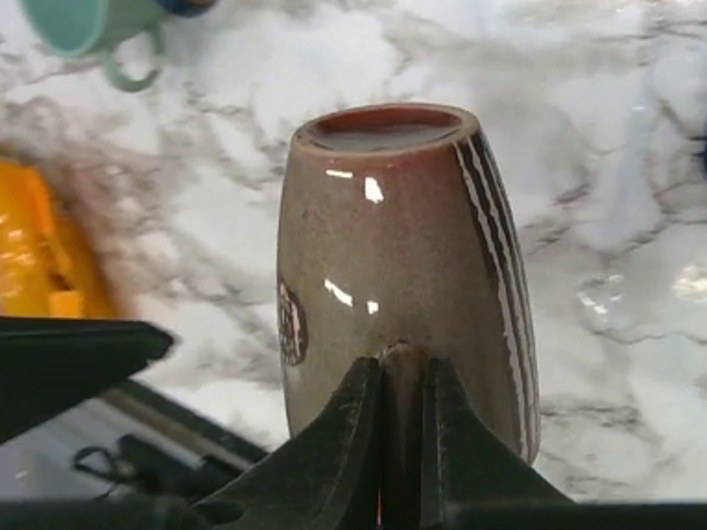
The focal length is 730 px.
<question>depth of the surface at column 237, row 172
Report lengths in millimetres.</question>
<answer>Approximately 424 mm.</answer>
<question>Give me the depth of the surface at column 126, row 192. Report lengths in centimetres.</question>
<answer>The camera is 50.0 cm from the surface at column 126, row 192.</answer>
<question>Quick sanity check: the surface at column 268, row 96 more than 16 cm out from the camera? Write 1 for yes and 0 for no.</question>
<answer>1</answer>
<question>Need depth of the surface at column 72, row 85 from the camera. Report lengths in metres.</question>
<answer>Depth: 0.510 m.</answer>
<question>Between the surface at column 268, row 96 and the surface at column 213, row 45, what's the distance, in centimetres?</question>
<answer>Around 4.8 cm.</answer>
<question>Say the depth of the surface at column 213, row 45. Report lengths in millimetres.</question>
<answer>It's 411 mm away.</answer>
